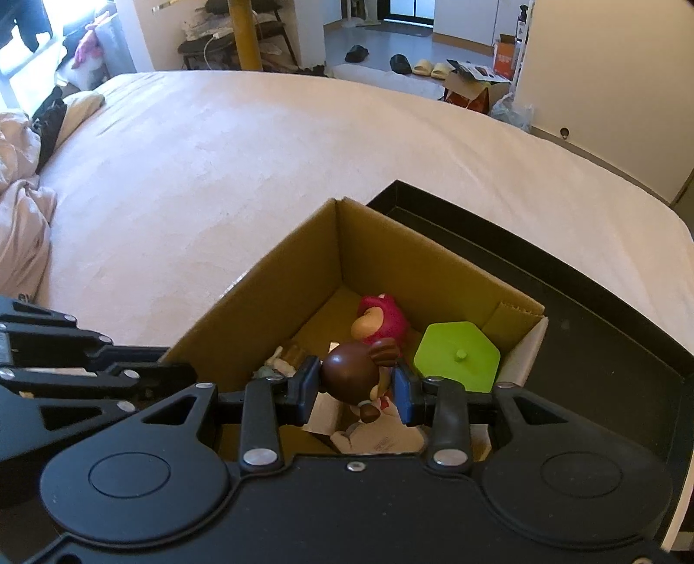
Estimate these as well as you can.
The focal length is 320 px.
Input: What distance is the green hexagonal container @ (x=456, y=355) from the camera at? (Unit: millimeters) Number only.
Output: 183
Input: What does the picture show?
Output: A black robot gripper is over an open cardboard box of small toys and a green hexagonal object, with a black tray and a large pale cloth-covered surface behind it in a room.
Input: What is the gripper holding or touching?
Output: It appears to be holding a small figurine with a glossy brown head between its fingertips.
Input: What is the depth value of the black tray @ (x=586, y=347)? (Unit: millimeters) Number only.
Output: 240
Input: Which one is deeper in the image, the cardboard box @ (x=304, y=277) or the point at (x=539, y=105)?
Output: point at (x=539, y=105)
